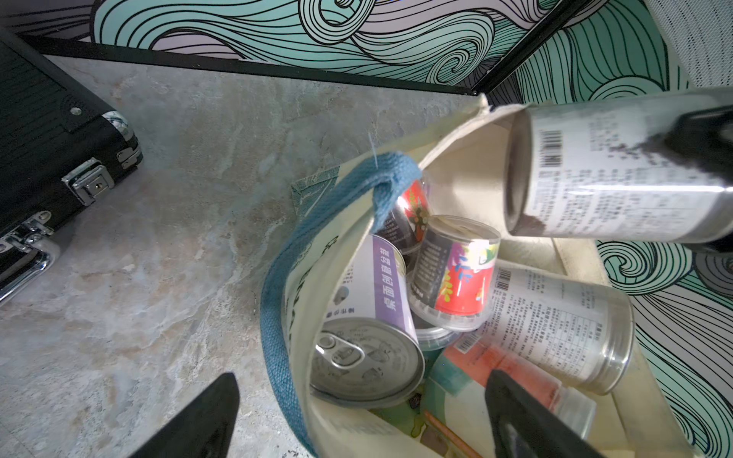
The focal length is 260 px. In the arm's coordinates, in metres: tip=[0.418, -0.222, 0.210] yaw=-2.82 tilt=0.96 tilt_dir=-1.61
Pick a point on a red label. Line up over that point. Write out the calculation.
Red label: pixel (457, 273)
Spot straight below the gripper: (271, 360)
Error right in the image: about 0.092 m
Error up in the image: about 0.055 m
Image right, in the arm's axes = (cos(yaw), sin(yaw)) = (cos(-2.82), sin(-2.82)) = (-0.949, -0.316)
Image up, in the arm's axes = (-sin(yaw), cos(yaw)) = (0.316, -0.949)
Move = error right * image right + error up * image up = 0.092 * (-0.949, -0.316) + 0.055 * (0.316, -0.949) = (-0.070, -0.081) m
Goal = tip + move = (0.418, -0.222) + (-0.070, -0.081) = (0.348, -0.303) m
Distance to move = sqrt((-0.070)^2 + (-0.081)^2) = 0.107 m
Lined up already (within 0.02 m)? 0.107 >= 0.02, so no
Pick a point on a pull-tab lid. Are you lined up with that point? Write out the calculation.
Pull-tab lid: pixel (369, 357)
Spot straight below the gripper: (271, 360)
Error right in the image: about 0.028 m
Error up in the image: about 0.004 m
Image right, in the arm's axes = (cos(yaw), sin(yaw)) = (cos(-2.82), sin(-2.82)) = (-0.949, -0.316)
Image up, in the arm's axes = (-sin(yaw), cos(yaw)) = (0.316, -0.949)
Move = error right * image right + error up * image up = 0.028 * (-0.949, -0.316) + 0.004 * (0.316, -0.949) = (-0.025, -0.013) m
Goal = tip + move = (0.418, -0.222) + (-0.025, -0.013) = (0.393, -0.235) m
Distance to move = sqrt((-0.025)^2 + (-0.013)^2) = 0.028 m
Lined up (within 0.02 m)? 0.028 >= 0.02, so no
